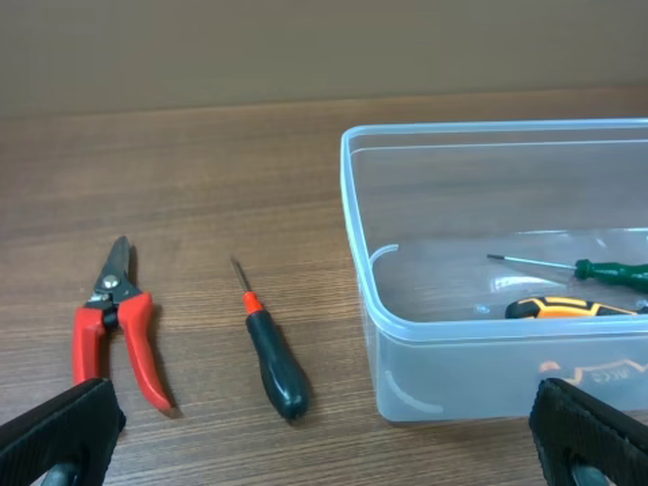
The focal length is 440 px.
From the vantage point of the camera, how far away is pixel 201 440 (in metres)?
0.241

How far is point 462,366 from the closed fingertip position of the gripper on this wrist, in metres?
0.123

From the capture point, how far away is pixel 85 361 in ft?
0.878

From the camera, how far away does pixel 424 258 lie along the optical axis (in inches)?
13.82

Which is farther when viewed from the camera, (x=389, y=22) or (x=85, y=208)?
(x=389, y=22)

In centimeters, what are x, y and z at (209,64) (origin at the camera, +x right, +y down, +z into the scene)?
(-14.3, -22.5, 55.1)

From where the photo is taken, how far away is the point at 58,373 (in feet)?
0.900

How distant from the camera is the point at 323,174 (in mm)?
450

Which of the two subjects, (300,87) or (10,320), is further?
(300,87)

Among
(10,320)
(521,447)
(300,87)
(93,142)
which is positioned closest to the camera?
(521,447)

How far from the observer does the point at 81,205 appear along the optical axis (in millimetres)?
413

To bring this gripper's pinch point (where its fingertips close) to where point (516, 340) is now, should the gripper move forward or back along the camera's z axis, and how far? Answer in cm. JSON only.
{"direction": "forward", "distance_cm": 8.5}

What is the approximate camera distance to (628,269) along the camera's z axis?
1.039 feet

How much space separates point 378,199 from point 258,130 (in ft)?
0.805

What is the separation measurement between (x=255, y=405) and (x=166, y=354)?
0.237ft

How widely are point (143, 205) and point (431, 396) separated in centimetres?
31.3

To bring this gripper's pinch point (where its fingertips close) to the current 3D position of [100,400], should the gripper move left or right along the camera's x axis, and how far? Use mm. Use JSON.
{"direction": "left", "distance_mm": 45}

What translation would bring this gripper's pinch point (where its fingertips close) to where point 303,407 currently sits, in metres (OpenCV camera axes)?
(-0.012, 0.057, 0.148)

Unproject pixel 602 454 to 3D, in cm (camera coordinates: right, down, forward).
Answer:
(4.6, 3.5, 7.1)

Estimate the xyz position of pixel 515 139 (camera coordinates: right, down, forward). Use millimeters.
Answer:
(139, -75, 315)

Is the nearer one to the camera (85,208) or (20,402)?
(20,402)

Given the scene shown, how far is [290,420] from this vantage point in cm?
24.9

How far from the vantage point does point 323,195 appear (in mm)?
422

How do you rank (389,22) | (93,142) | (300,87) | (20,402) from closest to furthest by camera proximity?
(20,402)
(93,142)
(389,22)
(300,87)

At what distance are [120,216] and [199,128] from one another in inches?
6.99

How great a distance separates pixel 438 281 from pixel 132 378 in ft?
0.724

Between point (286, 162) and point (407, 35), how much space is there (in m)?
0.246
